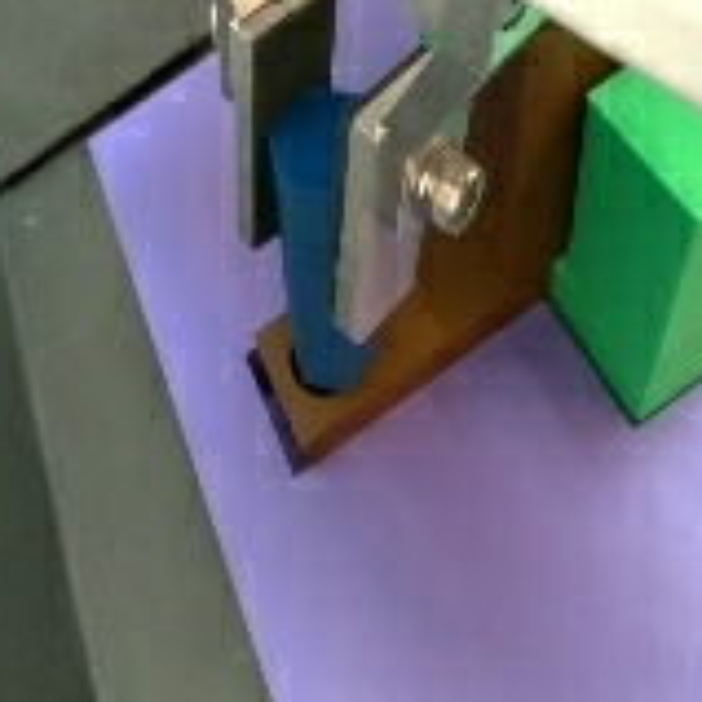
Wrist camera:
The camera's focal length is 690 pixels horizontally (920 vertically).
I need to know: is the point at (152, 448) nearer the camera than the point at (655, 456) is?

No

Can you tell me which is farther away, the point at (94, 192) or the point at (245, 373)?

The point at (94, 192)

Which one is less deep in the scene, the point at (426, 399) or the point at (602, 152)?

The point at (602, 152)

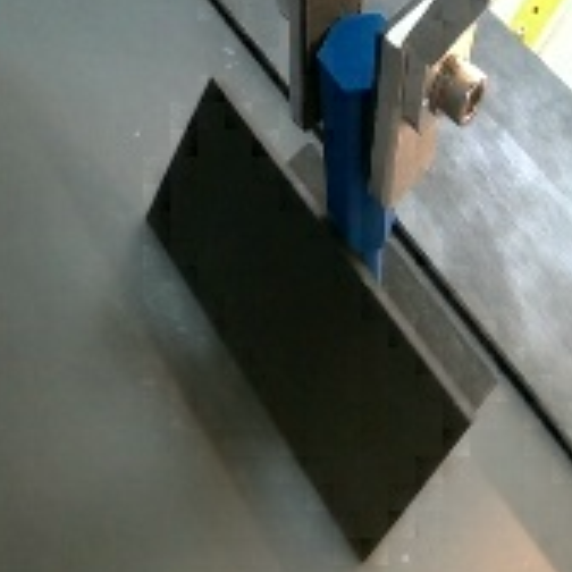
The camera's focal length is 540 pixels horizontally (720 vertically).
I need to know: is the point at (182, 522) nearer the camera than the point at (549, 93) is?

Yes

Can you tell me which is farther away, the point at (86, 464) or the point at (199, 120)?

The point at (199, 120)

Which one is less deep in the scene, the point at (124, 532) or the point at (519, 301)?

The point at (124, 532)

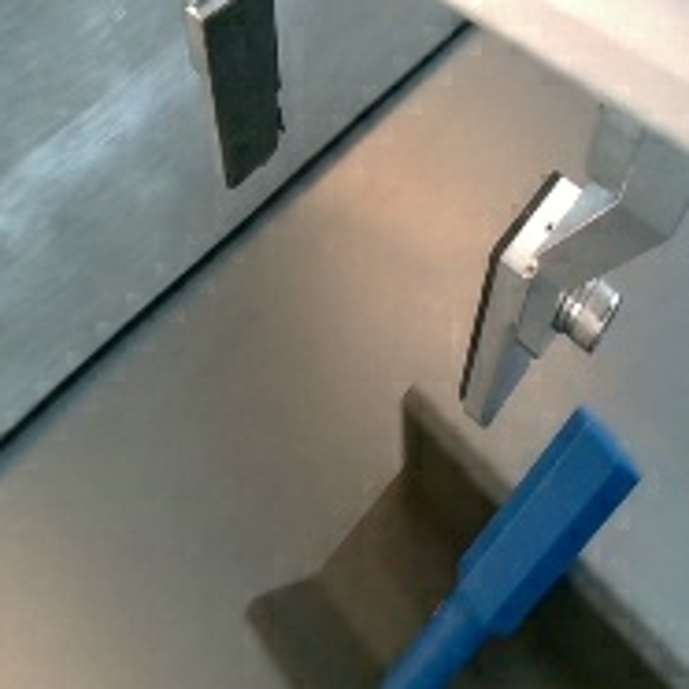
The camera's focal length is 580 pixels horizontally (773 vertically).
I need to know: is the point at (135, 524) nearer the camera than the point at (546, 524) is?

No

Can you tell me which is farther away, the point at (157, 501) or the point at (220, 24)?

The point at (157, 501)

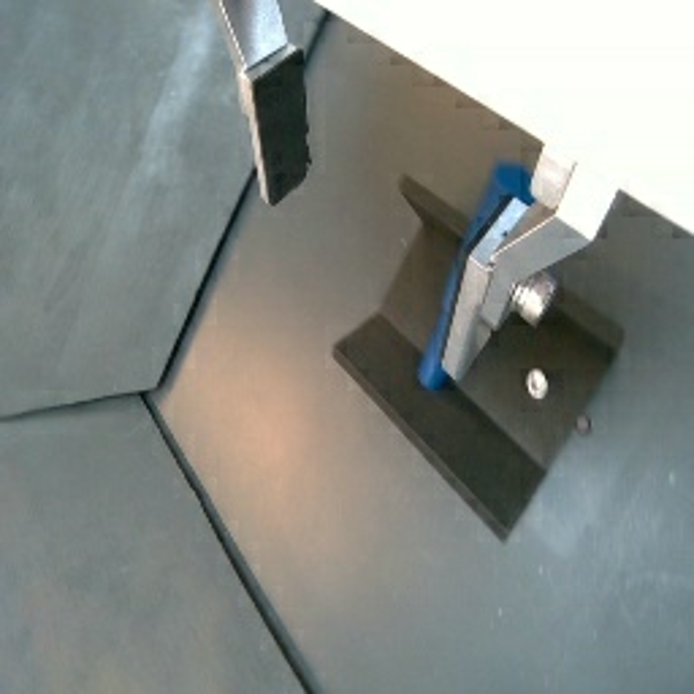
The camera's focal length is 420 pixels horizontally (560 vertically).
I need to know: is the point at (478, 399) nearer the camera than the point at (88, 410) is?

Yes

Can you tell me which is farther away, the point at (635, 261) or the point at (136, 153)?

The point at (136, 153)

